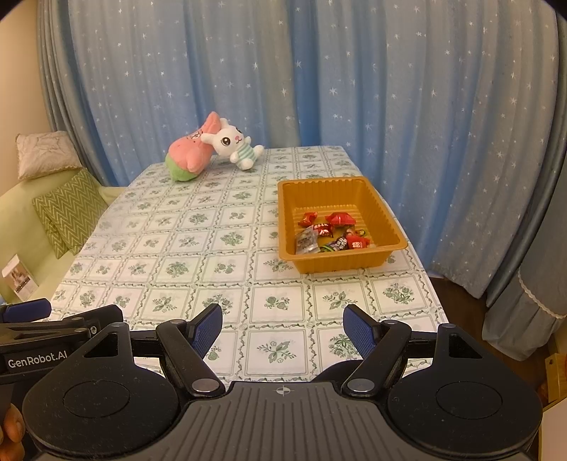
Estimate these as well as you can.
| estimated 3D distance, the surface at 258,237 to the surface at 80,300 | 41.3 cm |
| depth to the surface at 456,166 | 91.2 cm |
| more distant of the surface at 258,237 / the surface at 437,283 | The surface at 437,283 |
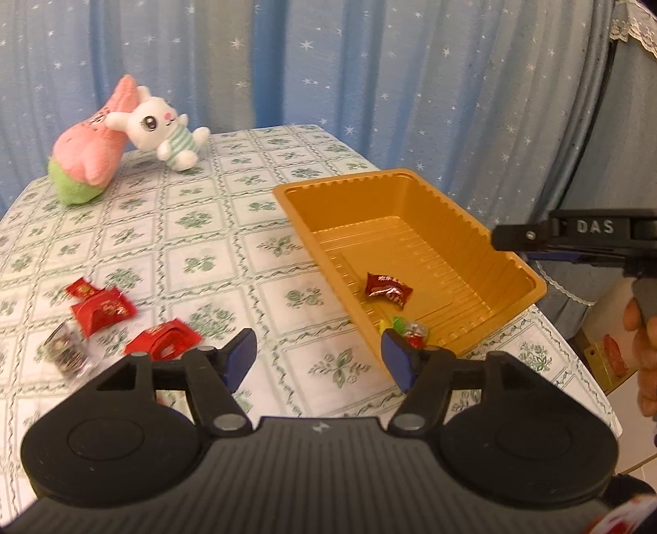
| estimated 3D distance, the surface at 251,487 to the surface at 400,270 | 33.4 cm |
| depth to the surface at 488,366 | 8.1 cm |
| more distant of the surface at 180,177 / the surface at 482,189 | The surface at 482,189 |
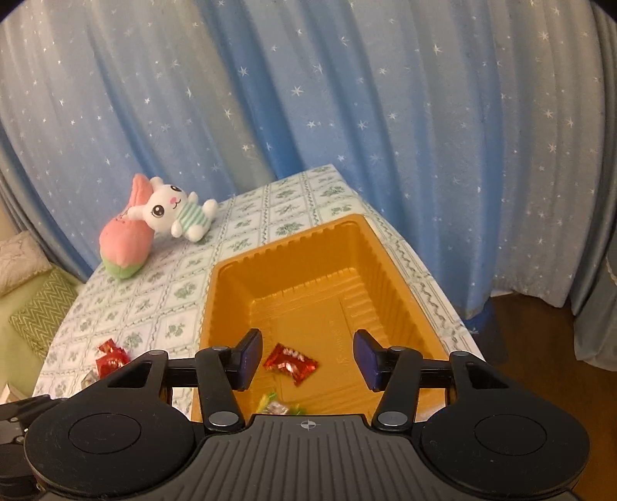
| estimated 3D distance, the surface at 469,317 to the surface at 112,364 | 117.7 cm |
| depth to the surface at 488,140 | 62.7 cm |
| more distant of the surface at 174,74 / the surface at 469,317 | The surface at 469,317 |
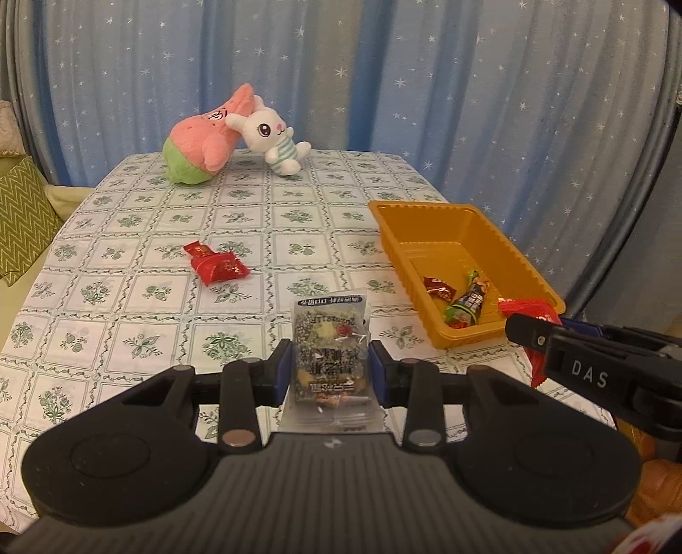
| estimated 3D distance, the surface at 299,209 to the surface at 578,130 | 103.0 cm |
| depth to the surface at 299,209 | 55.2 cm |
